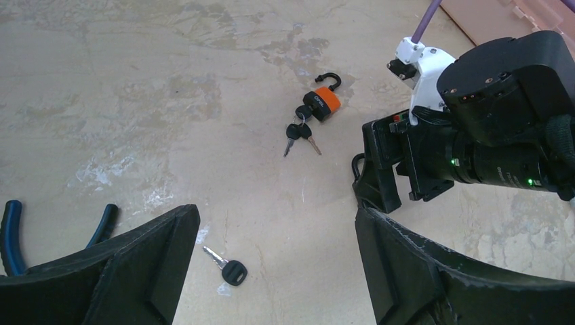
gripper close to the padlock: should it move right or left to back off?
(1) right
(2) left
2
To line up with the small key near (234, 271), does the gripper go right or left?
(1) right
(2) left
2
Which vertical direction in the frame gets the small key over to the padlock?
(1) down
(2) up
2
